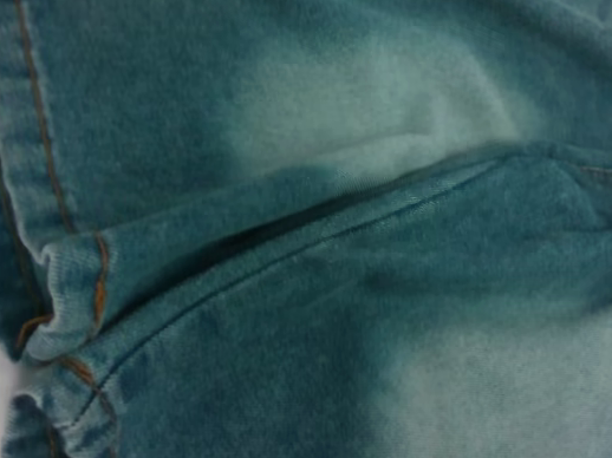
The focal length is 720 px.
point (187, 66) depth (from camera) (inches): 10
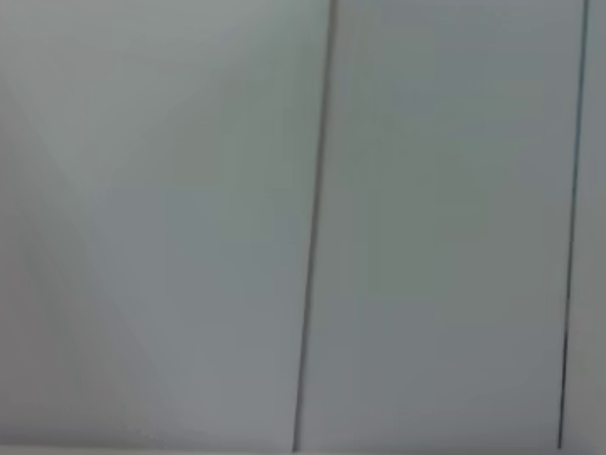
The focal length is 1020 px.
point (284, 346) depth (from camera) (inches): 44
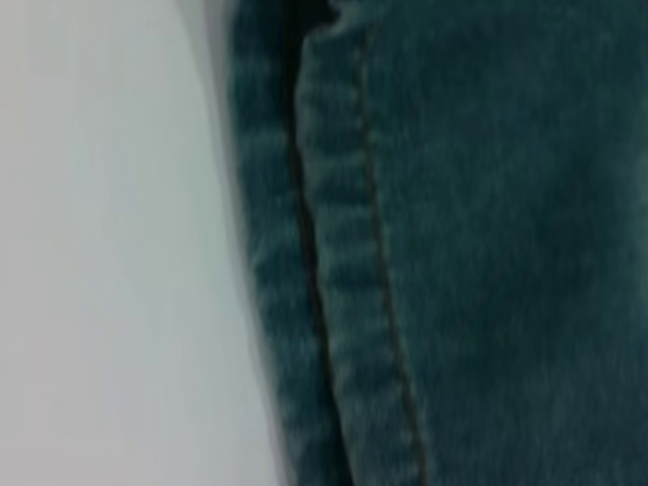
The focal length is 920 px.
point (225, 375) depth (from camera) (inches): 7
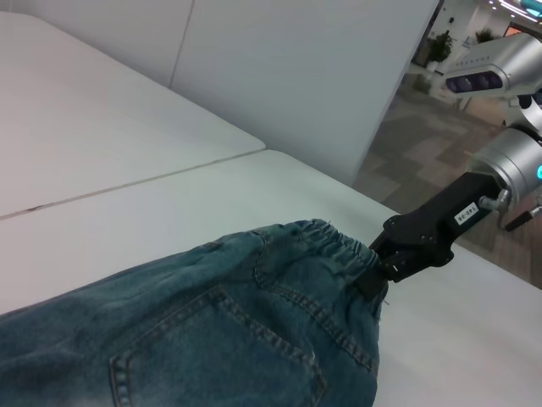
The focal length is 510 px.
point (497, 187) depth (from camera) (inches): 17
